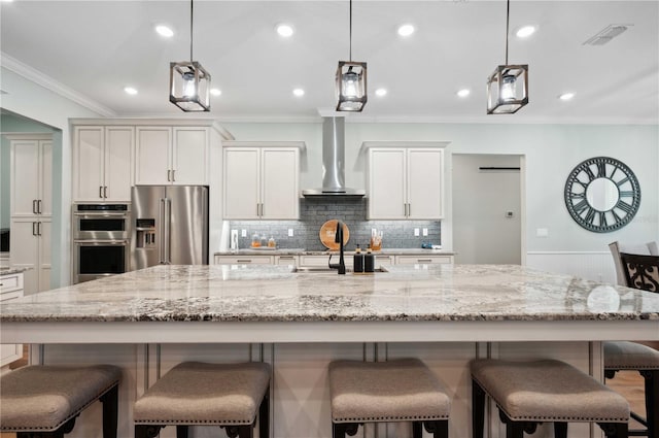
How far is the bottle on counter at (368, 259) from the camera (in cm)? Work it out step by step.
Endpoints: (369, 246), (369, 272)
True span ~ 17.2 cm
Span in the image = 272 - 246 = 26 px
Focal length ~ 350 px
Distance = focal length * true span / span in the image = 350 * 17.2 / 26 = 231.5 cm
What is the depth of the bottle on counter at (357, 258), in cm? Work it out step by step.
Endpoints: (358, 244), (358, 273)
True span ~ 19.0 cm
Span in the image = 273 - 244 = 29 px
Distance = focal length * true span / span in the image = 350 * 19.0 / 29 = 229.3 cm
